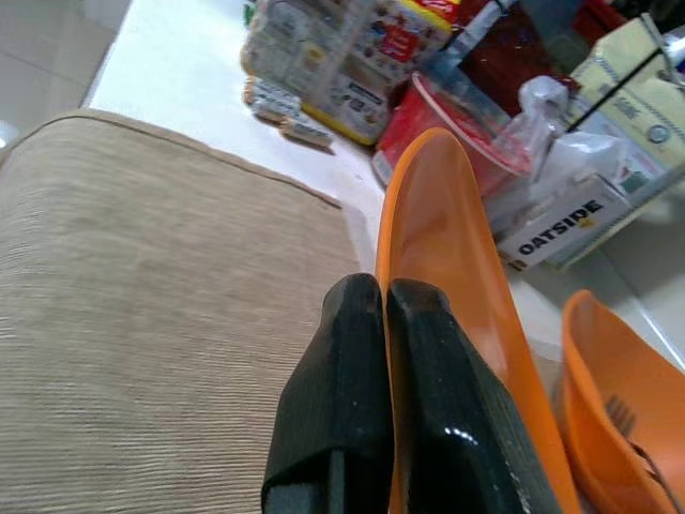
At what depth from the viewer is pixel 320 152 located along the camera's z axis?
1.218 ft

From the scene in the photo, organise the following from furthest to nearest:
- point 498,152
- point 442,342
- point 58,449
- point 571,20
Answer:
point 571,20, point 498,152, point 58,449, point 442,342

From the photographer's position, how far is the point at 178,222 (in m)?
0.220

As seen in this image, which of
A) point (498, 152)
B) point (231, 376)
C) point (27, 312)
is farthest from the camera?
point (498, 152)

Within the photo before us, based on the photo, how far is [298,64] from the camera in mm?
380

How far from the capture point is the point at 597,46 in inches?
17.40

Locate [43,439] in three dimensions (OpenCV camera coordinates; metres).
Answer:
(-0.092, 0.056, 0.132)

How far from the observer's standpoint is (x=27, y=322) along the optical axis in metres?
0.151

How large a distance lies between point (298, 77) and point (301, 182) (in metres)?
0.128

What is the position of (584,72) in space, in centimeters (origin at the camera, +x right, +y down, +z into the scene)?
(24.8, -18.9, 44.7)

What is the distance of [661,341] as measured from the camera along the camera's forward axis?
49.0 cm

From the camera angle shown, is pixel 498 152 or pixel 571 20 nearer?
pixel 498 152

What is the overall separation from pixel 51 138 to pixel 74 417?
0.495ft

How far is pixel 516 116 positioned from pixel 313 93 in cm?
19.7

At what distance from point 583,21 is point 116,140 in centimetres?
48.2

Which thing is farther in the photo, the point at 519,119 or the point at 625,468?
the point at 519,119

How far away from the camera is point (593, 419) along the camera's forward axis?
22.8 cm

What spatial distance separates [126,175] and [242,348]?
0.108m

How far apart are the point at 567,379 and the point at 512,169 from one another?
181mm

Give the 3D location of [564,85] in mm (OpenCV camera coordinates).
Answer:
(223, -173, 440)

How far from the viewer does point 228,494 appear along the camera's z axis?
152 millimetres

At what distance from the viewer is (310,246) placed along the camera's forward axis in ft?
0.893
